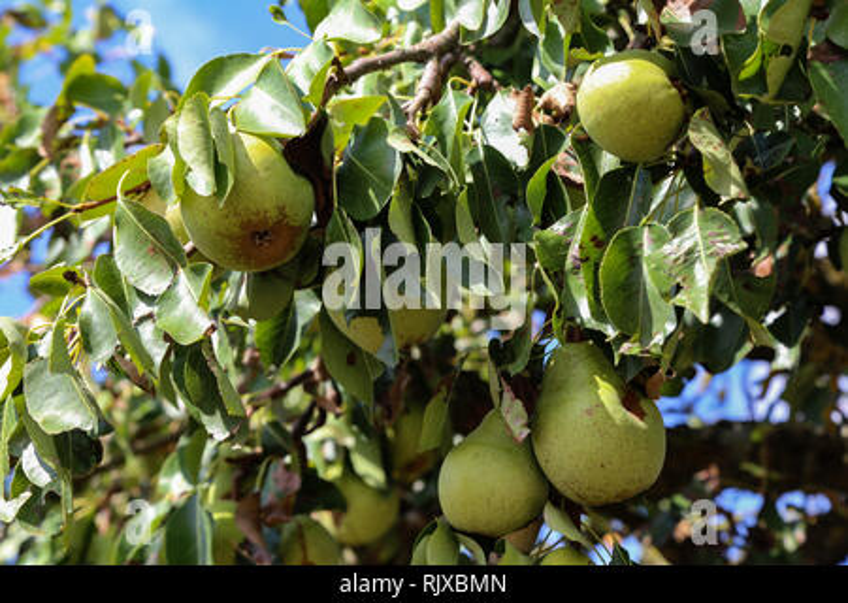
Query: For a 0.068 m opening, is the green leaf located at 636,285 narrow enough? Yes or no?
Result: Yes
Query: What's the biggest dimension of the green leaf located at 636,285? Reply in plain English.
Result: It's about 0.061 m long.
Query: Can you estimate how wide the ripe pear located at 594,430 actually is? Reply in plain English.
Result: The ripe pear located at 594,430: about 0.068 m.
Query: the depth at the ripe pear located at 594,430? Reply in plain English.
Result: It's 0.839 m away.
